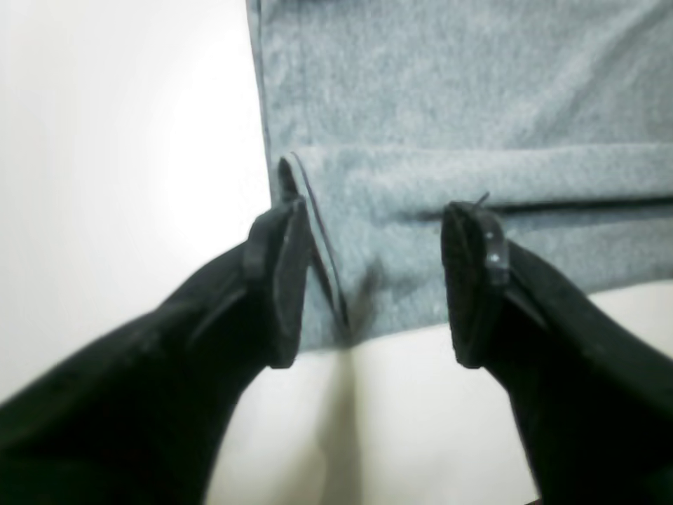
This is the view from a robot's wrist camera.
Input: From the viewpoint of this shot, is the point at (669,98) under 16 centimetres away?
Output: no
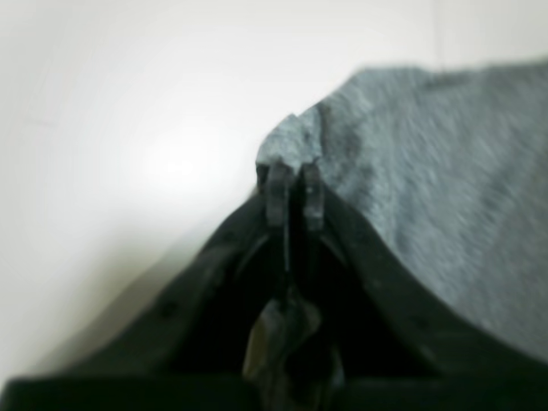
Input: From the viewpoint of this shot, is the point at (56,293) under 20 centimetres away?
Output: yes
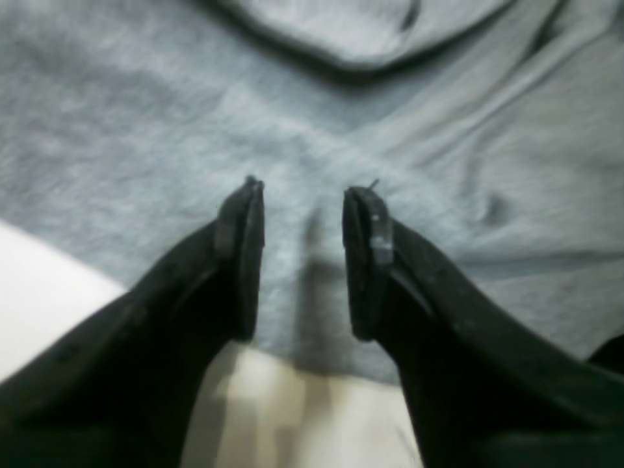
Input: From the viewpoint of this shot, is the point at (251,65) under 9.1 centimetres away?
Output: no
